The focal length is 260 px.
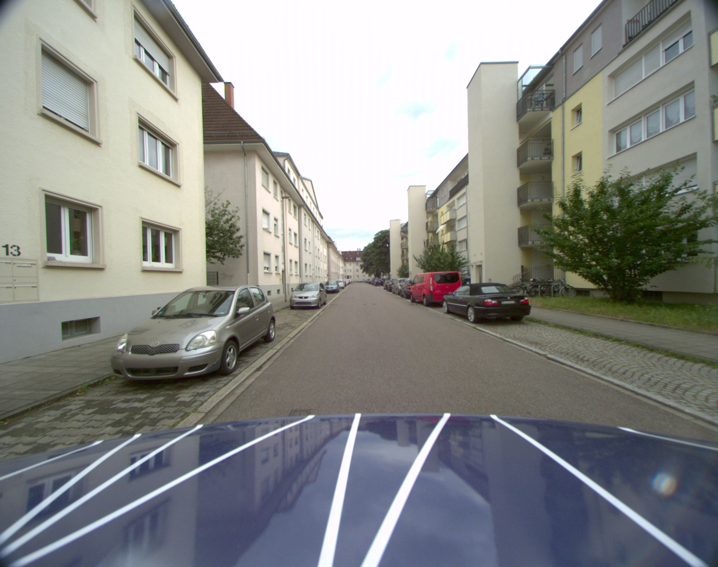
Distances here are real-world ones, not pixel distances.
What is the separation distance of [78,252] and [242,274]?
1096 cm

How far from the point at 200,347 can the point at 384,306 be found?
11.8 m

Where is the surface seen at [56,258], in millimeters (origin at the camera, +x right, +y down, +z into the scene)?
(-6587, -551, 5720)

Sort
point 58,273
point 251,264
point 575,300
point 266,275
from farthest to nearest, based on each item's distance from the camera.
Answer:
point 266,275
point 251,264
point 575,300
point 58,273

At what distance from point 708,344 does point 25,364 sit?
13.8 meters

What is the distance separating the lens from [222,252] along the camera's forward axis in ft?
46.1

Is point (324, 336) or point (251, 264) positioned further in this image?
point (251, 264)

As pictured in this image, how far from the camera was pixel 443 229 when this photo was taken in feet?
130

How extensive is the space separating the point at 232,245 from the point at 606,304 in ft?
58.6

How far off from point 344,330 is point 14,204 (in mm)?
7656

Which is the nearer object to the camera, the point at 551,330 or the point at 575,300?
the point at 551,330

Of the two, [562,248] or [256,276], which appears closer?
[562,248]

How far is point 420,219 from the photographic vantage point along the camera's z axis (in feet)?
139

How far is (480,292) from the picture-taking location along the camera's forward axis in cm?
917

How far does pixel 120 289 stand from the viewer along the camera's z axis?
704 centimetres

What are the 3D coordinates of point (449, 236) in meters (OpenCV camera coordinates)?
(11.80, -6.17, 34.65)

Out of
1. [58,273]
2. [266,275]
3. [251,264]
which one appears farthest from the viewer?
[266,275]

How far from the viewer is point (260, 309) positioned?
6.37m

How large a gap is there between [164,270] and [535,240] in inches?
880

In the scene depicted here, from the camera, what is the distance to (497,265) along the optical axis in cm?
1849

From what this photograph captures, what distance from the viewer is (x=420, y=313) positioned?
12768mm

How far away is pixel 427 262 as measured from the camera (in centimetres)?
3450

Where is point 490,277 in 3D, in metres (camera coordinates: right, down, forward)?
(9.19, -0.42, 18.43)
